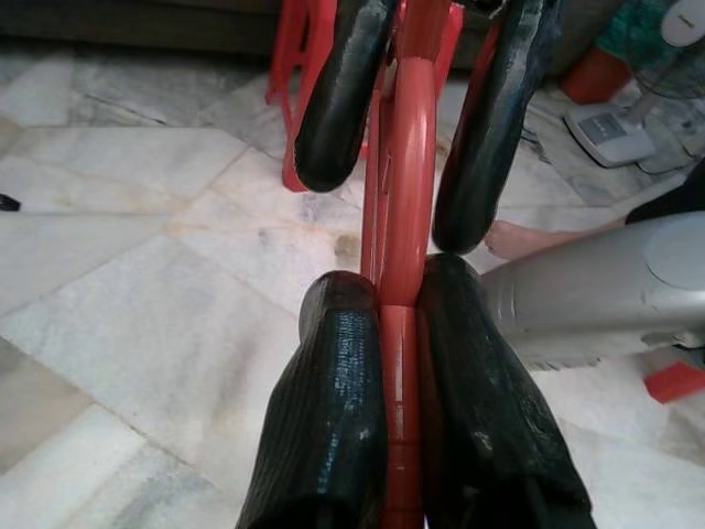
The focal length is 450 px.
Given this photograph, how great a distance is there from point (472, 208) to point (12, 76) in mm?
1300

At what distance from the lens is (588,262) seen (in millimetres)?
294

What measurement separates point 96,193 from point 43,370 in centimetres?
37.3

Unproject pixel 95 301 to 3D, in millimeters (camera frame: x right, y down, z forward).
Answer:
(-487, 68, 823)

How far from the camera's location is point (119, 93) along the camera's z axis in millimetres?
1066

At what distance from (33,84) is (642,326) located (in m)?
1.273

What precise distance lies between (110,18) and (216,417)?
34.06 inches

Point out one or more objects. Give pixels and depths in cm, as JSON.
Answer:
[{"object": "red stem", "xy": [403, 219], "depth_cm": 8.5}]

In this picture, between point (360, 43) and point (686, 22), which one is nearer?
point (360, 43)

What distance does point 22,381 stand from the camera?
2.406ft

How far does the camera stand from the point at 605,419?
959 mm

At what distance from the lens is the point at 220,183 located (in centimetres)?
100.3

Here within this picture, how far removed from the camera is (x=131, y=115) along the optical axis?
1.042 meters

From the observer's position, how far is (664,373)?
100.0 cm

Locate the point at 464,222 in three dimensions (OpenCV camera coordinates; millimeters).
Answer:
(25, -10, 105)

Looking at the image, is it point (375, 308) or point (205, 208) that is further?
point (205, 208)

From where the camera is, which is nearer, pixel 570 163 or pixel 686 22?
pixel 686 22

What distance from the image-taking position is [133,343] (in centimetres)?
79.9
